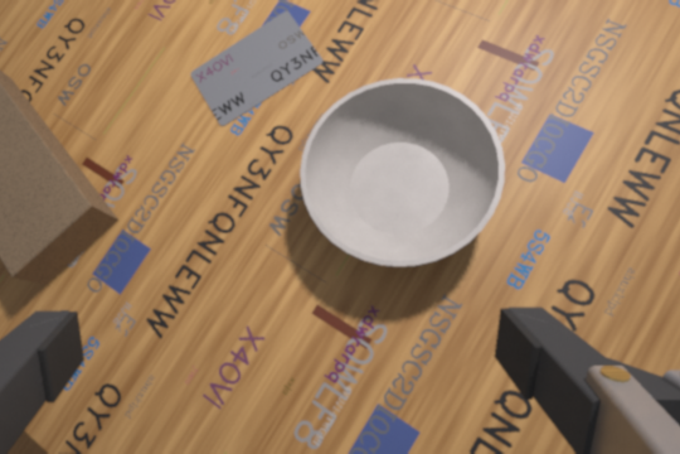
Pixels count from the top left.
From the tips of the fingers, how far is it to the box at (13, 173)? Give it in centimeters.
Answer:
Roughly 29.8 centimeters
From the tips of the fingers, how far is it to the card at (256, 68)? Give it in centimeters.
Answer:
Roughly 28.2 centimeters
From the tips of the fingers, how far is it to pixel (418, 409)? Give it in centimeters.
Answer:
Roughly 19.7 centimeters
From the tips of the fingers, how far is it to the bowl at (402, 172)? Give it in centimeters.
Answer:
Roughly 22.0 centimeters
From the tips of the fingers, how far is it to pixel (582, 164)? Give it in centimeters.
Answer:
Roughly 26.0 centimeters
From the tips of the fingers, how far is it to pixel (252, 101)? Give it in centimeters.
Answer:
Roughly 26.5 centimeters
